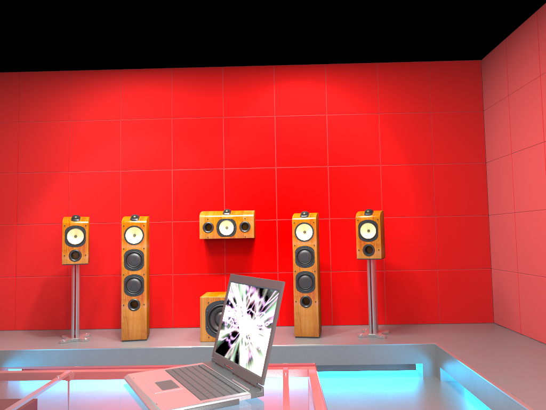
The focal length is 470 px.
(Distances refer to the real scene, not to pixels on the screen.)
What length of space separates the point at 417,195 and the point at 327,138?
101cm

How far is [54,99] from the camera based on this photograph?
4619mm

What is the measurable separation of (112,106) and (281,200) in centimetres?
188

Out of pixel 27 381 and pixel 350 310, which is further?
pixel 350 310

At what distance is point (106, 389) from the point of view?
1269 millimetres

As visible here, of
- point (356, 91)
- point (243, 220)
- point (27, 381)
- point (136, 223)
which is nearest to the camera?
point (27, 381)

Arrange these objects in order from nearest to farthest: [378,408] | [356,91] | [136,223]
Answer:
[378,408] < [136,223] < [356,91]

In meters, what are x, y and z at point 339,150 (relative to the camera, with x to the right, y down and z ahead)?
(0.64, -0.52, 4.53)

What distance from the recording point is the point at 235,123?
4.57 m

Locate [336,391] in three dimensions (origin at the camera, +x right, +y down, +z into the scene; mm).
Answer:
(448, 1307, 3326)

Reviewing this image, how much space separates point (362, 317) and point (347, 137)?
1.70m

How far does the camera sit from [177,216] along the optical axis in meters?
4.52

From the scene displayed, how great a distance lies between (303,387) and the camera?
4.14 feet

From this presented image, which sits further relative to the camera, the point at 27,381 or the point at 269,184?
the point at 269,184

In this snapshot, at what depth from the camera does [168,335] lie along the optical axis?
4.12 m

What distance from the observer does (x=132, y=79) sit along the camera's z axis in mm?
4616

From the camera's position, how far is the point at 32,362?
367 cm

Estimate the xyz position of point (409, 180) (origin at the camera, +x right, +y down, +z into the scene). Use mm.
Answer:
(1296, -236, 4499)

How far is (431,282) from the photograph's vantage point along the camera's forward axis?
443 cm

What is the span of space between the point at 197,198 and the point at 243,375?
11.0 feet

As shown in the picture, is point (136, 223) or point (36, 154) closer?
point (136, 223)

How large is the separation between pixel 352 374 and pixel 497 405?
1.31 metres

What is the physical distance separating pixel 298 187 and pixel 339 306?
1.18 meters
